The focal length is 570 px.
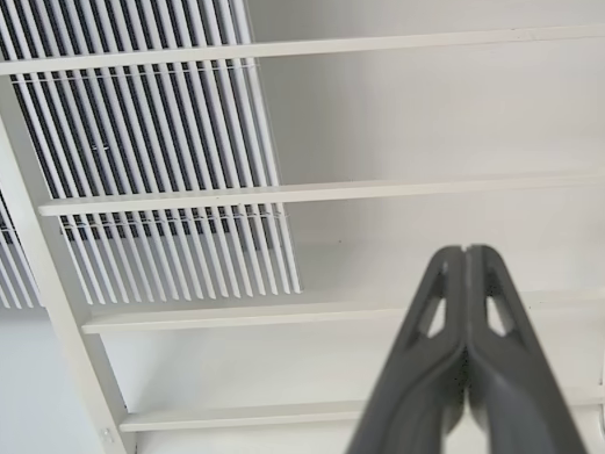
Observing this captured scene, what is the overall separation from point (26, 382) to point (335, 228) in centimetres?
65.2

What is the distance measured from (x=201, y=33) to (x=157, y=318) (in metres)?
0.452

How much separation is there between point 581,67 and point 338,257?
55.3 cm

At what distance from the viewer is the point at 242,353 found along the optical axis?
1105 millimetres

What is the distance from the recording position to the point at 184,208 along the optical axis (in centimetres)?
95.9

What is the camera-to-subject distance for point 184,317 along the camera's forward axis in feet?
3.259

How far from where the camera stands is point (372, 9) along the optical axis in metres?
0.912

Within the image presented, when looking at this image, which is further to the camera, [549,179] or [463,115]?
[463,115]

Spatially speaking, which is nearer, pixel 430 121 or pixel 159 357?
pixel 430 121

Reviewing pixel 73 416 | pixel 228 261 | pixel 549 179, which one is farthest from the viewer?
pixel 73 416

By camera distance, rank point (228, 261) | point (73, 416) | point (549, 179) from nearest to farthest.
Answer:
1. point (549, 179)
2. point (228, 261)
3. point (73, 416)

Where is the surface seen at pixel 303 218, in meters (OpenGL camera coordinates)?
(0.006, 0.016, -1.090)

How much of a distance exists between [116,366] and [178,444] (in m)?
0.184

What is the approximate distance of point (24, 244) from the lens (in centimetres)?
93.9

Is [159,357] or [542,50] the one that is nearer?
[542,50]

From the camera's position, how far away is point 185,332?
1.150 meters

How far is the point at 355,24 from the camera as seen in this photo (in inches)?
36.43

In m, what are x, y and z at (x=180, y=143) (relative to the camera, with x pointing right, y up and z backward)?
(-0.173, 0.125, -0.909)

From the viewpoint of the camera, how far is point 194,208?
95.8 cm

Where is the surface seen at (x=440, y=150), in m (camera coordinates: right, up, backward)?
(0.240, 0.136, -0.979)

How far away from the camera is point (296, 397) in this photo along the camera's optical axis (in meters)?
1.047

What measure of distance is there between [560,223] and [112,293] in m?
0.789

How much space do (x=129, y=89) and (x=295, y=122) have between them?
0.266 metres
